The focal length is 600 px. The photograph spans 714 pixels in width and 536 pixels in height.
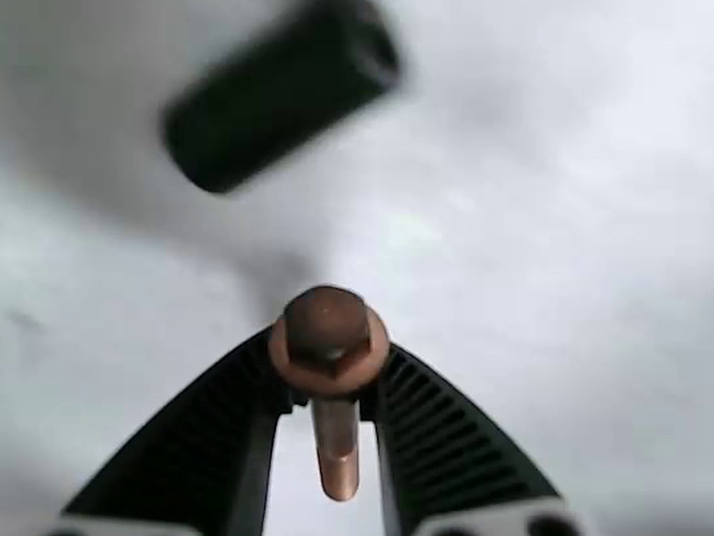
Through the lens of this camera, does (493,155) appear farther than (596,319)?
No

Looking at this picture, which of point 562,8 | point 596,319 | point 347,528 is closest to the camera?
point 562,8

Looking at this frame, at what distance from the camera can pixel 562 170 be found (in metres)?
0.11

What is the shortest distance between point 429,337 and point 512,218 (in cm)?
4.2

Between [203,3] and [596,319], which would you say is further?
[596,319]

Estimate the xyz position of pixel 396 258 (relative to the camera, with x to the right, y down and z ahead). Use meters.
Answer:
(0.009, -0.002, 0.131)

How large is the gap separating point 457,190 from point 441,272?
0.076ft

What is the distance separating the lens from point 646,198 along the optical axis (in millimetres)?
116

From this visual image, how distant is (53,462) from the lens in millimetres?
205

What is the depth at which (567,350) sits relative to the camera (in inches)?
5.92

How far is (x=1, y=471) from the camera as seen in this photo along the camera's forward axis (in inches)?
8.33

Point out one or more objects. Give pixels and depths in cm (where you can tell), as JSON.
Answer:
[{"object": "black sleeve", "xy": [284, 85], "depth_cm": 9.7}, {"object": "copper bolt", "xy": [328, 337]}]

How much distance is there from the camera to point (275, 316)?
14.7 centimetres

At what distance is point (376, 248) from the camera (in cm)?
12.9

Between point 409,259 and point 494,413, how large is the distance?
65 mm

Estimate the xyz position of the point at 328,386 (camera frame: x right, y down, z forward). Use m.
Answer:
(-0.005, 0.022, 0.112)

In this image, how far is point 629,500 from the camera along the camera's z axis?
202 mm

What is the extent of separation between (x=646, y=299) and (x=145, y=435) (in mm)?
108
